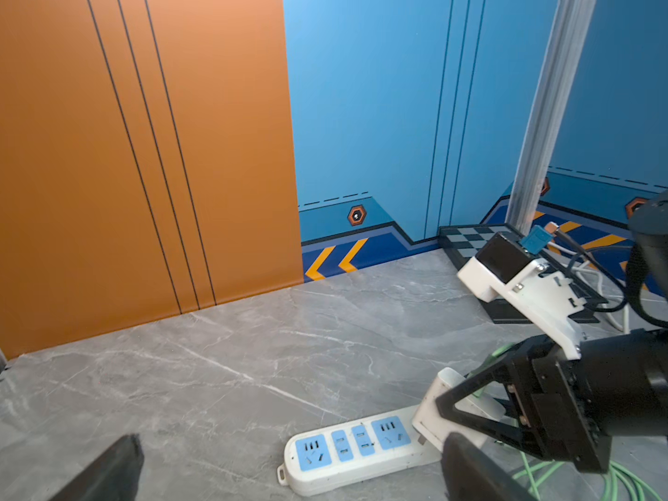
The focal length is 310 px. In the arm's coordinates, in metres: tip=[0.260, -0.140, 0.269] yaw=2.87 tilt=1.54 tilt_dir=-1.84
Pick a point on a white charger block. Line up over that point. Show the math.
White charger block: at (433, 417)
Going straight down, the gripper lands: below the picture
Error right in the picture ~ 0.118 m
Error up in the picture ~ 0.131 m
Picture right, in the arm's axes = (cos(yaw), sin(yaw)) = (cos(2.87), sin(2.87)) = (-0.963, 0.268)
Picture up, in the arm's axes = (-sin(yaw), cos(yaw)) = (-0.268, -0.963)
Move = error right * picture right + error up * picture up = 0.118 * (-0.963, 0.268) + 0.131 * (-0.268, -0.963) = (-0.149, -0.095) m
Target = tip + move = (0.260, -0.140) + (-0.149, -0.095) = (0.111, -0.235) m
Length of the move = sqrt((-0.149)**2 + (-0.095)**2) = 0.177 m
Lined up before moving (within 0.02 m)? 0.177 >= 0.02, so no
